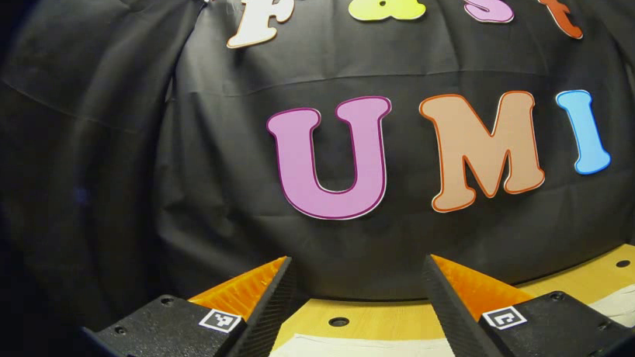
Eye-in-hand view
(1) I'm trying to tell which is farther from the camera, the black cloth wall located at (x=234, y=192) or point (x=466, y=324).
Solution: That's the black cloth wall located at (x=234, y=192).
(2) Between point (x=282, y=4) and the wooden table located at (x=374, y=320), what's closest to the camera?
Solution: the wooden table located at (x=374, y=320)
(3) How far does point (x=299, y=317) lie from the point of view of this shot? In cm, please.
Solution: It's about 62.2 cm away.
(4) Which sits closer to the camera, point (x=204, y=173) or point (x=346, y=99), in this frame?
Solution: Point (x=346, y=99) is in front.
(5) Looking at this photo, what's the depth of point (x=294, y=114)? In cm, please.
Solution: The depth is 62.0 cm.
